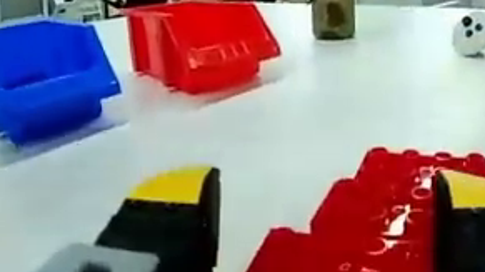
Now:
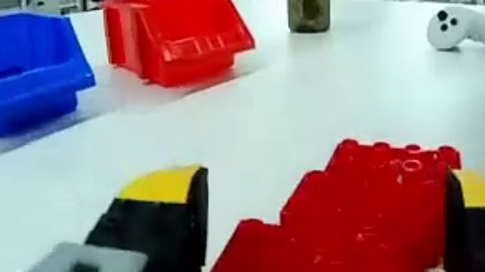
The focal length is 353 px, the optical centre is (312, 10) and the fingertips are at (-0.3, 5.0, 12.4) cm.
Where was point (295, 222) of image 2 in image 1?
[324, 231]
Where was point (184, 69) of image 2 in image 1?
[209, 76]
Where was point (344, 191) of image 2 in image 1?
[373, 198]
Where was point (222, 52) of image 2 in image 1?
[247, 59]
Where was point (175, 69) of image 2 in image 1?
[201, 76]
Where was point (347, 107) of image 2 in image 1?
[373, 114]
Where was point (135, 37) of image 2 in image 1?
[160, 44]
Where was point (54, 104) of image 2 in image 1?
[78, 111]
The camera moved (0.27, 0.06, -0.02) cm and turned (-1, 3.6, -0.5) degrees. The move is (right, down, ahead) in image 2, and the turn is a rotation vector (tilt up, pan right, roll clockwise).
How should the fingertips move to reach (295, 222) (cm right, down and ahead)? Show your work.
Same point in image 1: (324, 231)
Lens distortion: too large to triangulate
Depth: about 11.3 cm
Right of the camera: about -0.6 cm
Down from the camera: about 7.8 cm
From the fingertips = (right, down, depth) - fingertips = (-0.6, 7.8, 11.3) - (-0.3, 5.0, 12.4) = (-0.3, 2.8, -1.1) cm
Between the fingers? no
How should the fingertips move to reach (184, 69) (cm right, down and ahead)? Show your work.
Same point in image 1: (209, 76)
Lens distortion: small
Corrected for the turn = (209, 76) rotated by (1, -3.6, 0.5) degrees = (184, 70)
Parallax in y = 70 - 69 = 1 px, too small to triangulate
Depth: about 32.0 cm
Right of the camera: about -12.4 cm
Down from the camera: about 5.7 cm
From the fingertips = (right, down, depth) - fingertips = (-12.4, 5.7, 32.0) - (-0.3, 5.0, 12.4) = (-12.1, 0.7, 19.6) cm
Between the fingers? no
